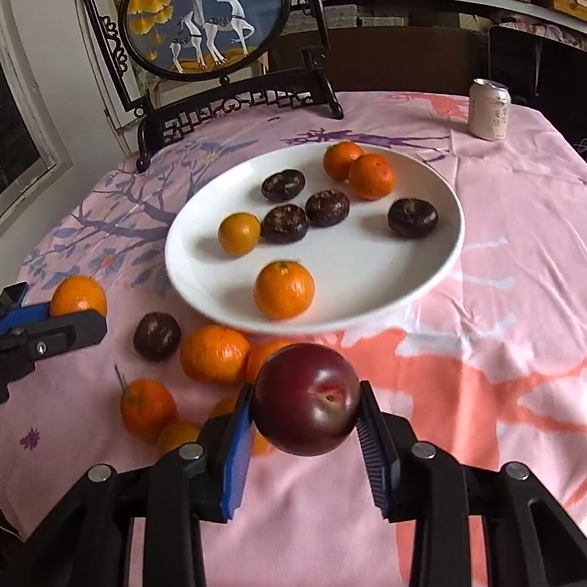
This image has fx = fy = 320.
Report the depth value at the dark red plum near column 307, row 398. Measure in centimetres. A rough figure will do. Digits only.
10

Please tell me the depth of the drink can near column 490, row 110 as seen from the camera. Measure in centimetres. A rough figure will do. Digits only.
34

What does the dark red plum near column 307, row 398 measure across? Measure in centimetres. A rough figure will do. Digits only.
4

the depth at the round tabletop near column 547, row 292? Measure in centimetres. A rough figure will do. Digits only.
20

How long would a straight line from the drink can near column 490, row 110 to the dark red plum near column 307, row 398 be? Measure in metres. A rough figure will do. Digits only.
0.47

